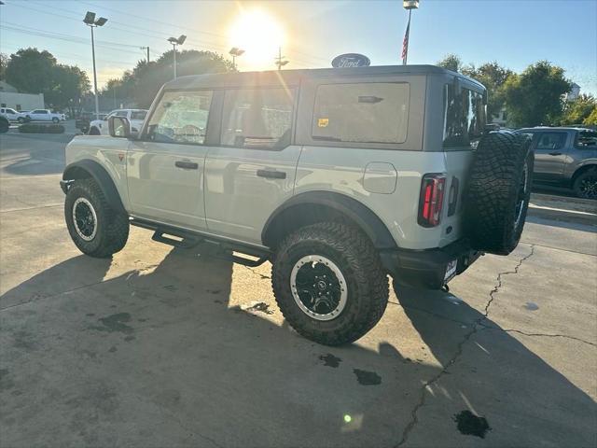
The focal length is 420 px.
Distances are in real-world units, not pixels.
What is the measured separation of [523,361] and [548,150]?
8890 mm

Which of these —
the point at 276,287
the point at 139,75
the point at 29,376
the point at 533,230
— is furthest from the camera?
the point at 139,75

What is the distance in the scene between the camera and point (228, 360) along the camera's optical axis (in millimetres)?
2975

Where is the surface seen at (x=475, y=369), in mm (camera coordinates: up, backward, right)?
(-1035, -3027, 1261)

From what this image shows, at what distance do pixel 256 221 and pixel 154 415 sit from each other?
5.52 feet

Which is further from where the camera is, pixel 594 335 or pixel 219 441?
pixel 594 335

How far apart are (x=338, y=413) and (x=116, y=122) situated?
3.84m

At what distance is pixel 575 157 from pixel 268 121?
927 cm

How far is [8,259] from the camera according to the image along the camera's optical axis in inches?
185

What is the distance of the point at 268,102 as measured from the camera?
3.52 m

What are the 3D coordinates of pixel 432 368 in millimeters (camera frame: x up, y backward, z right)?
(-1023, -3012, 950)

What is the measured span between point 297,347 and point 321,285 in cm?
51

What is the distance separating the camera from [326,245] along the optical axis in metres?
3.05

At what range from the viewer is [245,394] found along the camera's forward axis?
261 centimetres

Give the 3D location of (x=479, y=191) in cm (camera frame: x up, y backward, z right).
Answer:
(23, -307, 131)

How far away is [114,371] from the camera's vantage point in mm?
2762

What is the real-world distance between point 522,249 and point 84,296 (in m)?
5.62

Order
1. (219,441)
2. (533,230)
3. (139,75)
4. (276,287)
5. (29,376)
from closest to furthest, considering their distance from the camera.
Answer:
(219,441), (29,376), (276,287), (533,230), (139,75)

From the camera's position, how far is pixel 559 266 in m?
5.41

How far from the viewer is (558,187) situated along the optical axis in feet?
34.7

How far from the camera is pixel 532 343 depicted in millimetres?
3424

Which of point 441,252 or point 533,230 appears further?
point 533,230

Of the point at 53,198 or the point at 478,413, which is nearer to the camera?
the point at 478,413
